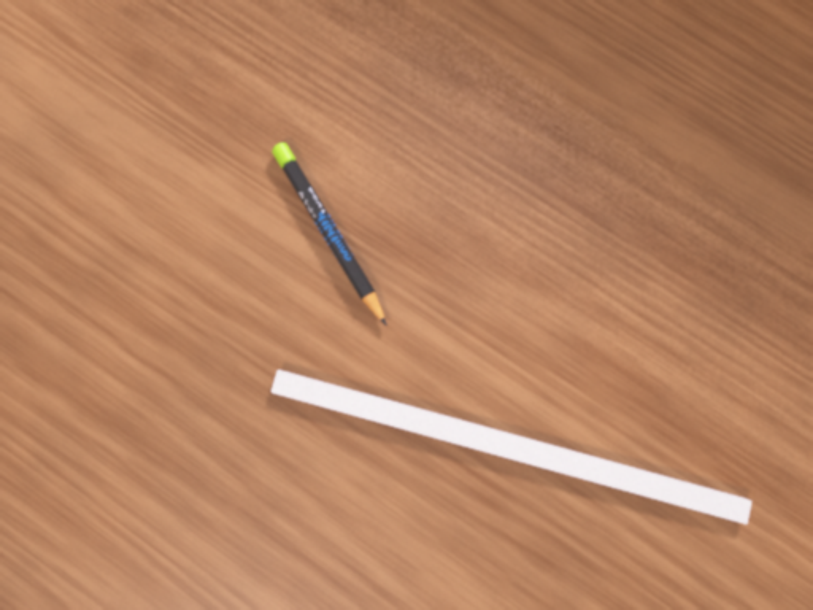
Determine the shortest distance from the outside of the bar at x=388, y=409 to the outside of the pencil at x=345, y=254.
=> 43 mm
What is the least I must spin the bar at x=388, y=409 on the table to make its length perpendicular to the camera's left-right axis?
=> 73°
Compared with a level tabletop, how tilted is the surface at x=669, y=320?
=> 0°
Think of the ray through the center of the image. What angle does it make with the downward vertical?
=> 6°
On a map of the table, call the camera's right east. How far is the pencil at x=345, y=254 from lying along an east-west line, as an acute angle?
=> 59°
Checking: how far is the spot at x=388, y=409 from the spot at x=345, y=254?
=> 98 mm
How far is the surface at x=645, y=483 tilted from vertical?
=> 89°
